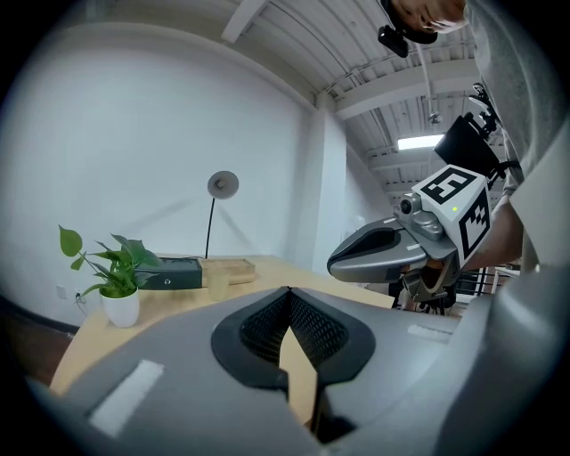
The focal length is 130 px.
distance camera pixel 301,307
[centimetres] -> 8.9 cm
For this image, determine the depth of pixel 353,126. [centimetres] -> 196.1 cm
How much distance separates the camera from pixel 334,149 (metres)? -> 1.415 m
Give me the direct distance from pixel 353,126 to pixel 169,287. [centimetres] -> 301.5 cm
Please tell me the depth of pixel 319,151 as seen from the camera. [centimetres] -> 132.2 cm
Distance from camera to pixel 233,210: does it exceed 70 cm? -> Yes
